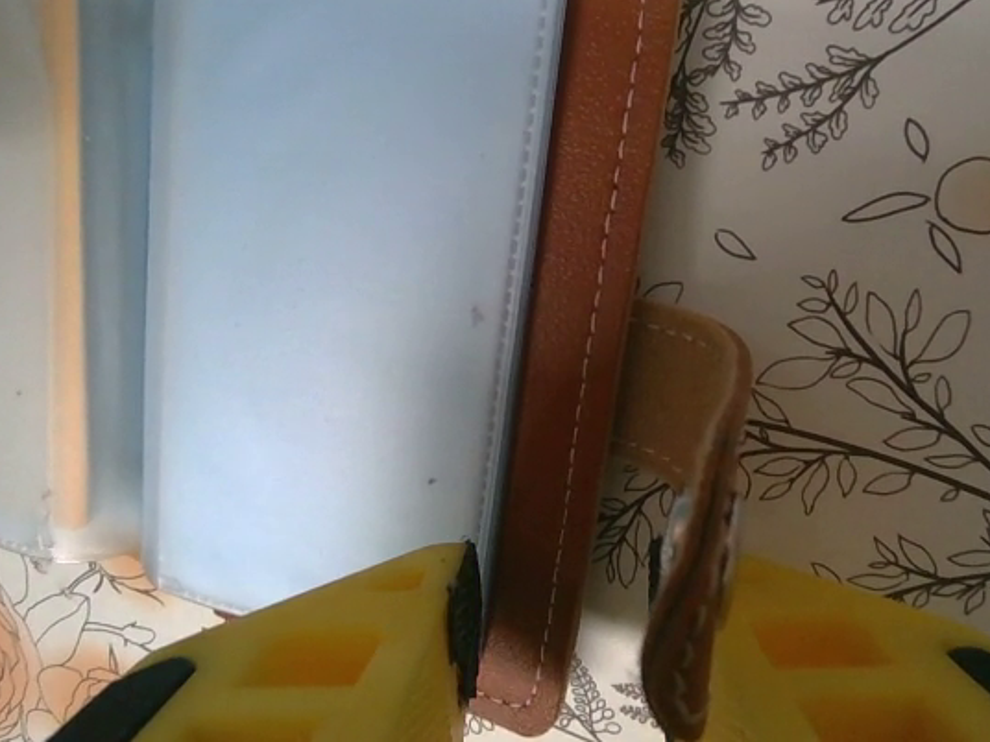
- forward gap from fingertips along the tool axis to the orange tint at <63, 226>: 33 millimetres.
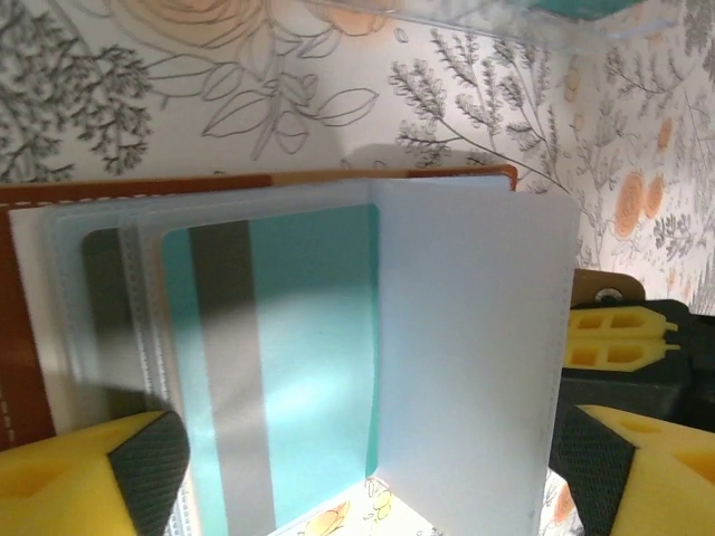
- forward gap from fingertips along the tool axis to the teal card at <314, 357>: 24 millimetres.
